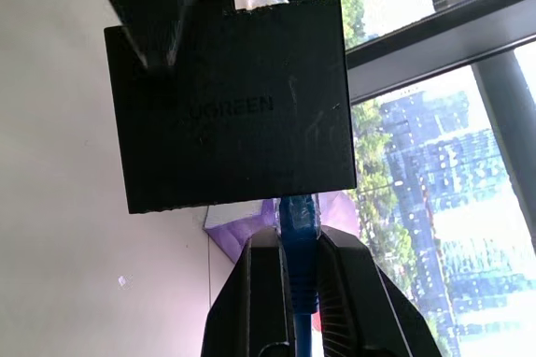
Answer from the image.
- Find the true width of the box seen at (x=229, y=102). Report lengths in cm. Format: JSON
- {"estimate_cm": 5.4}
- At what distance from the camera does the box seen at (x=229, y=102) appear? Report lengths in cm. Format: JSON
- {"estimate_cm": 8.6}
